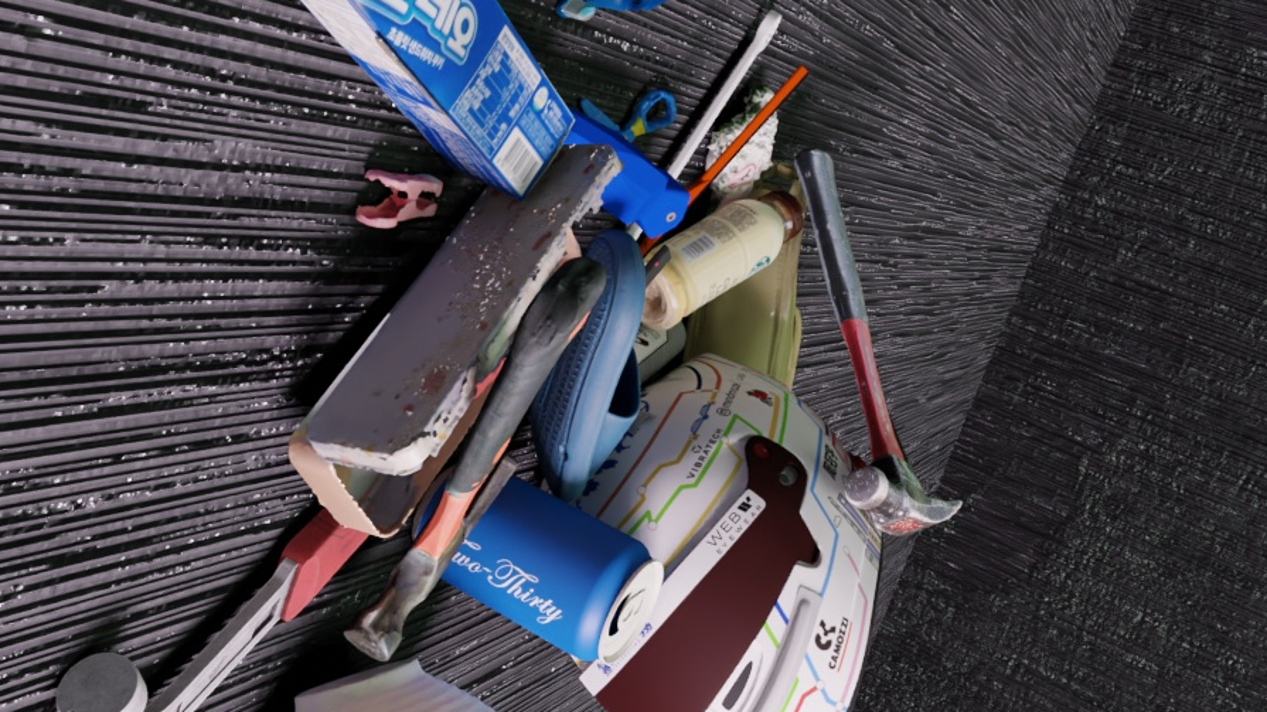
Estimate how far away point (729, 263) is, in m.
0.94
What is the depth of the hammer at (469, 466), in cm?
63.5
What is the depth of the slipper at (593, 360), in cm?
81.0
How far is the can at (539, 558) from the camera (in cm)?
80.6
